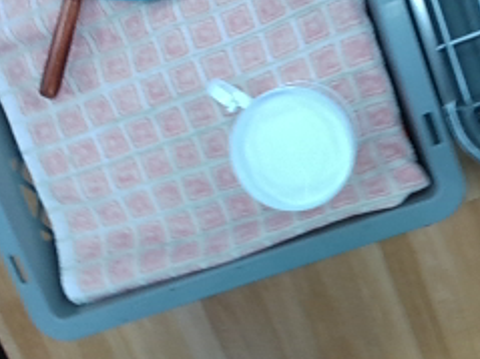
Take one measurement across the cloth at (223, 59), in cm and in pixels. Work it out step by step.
Physical size ~ 24.6 cm
Endpoints: (13, 130), (363, 13)
Size in pixels = sqrt((363 - 13)**2 + (130 - 13)**2) = 369 px
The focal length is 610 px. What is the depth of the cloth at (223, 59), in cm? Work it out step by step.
Distance from the camera = focal length * physical size / size in pixels = 610 * 24.6 / 369 = 40.7 cm
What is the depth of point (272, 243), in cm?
39.5
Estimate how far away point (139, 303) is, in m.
0.403
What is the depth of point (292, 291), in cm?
52.1
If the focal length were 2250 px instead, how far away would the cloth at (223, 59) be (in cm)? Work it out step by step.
Distance from the camera = focal length * physical size / size in pixels = 2250 * 24.6 / 369 = 150.0 cm
